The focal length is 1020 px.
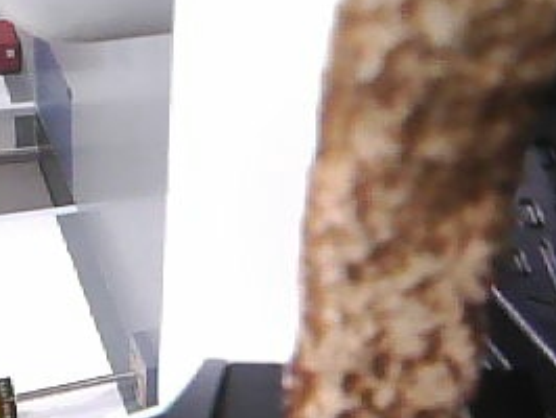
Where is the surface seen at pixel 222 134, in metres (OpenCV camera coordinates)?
(-0.028, -0.037, 0.521)

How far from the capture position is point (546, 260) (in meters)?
0.187

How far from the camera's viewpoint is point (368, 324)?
7.8 centimetres

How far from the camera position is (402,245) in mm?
74

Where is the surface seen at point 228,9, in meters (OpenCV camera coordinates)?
(-0.023, -0.094, 0.486)

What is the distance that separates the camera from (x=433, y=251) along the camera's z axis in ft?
0.244

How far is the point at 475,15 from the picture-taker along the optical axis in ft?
0.214

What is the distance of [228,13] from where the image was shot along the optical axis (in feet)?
1.597

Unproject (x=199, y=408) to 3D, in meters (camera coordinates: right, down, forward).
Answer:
(-0.007, 0.019, 0.098)

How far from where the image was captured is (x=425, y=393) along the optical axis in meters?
0.081

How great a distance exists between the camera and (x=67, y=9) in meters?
0.930

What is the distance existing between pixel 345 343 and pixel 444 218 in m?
0.013

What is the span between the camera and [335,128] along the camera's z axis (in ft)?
0.236
